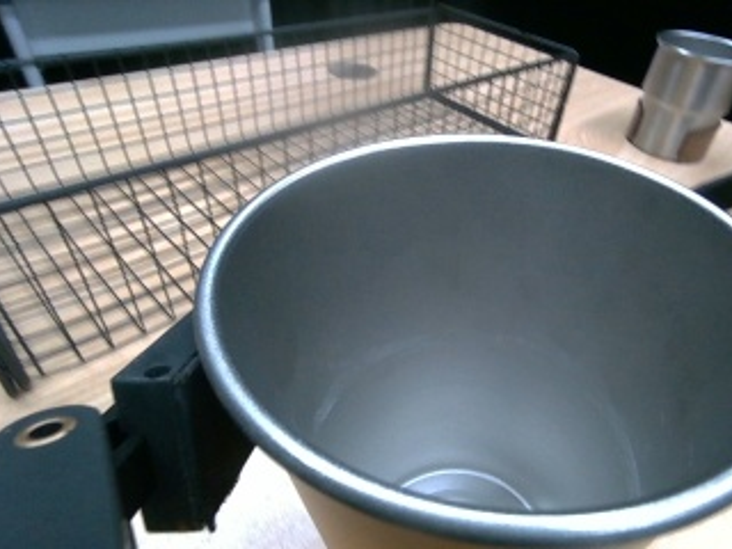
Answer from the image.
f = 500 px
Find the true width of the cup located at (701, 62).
roughly 6.8 cm
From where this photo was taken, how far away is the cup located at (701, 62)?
36.6 cm.
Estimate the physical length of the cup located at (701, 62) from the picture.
It's 10.8 cm long.
